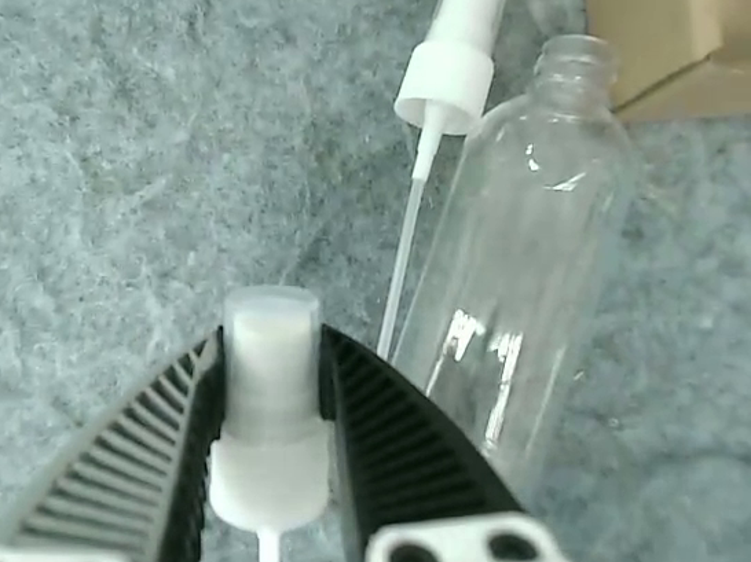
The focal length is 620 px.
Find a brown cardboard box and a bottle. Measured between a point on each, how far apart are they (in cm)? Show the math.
Brown cardboard box: at (670, 6), depth ≈ 13.1 cm
Bottle: at (505, 301), depth ≈ 17.6 cm
Offset across the image ≈ 6.7 cm
Depth offset = 17.6 - 13.1 = 4.5 cm
Straight-line distance = √(offset across the image² + depth offset²) = √(6.7² + 4.5²) = 8.1 cm
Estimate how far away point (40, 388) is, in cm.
18.8
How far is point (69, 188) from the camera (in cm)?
19.2
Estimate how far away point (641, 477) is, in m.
0.17
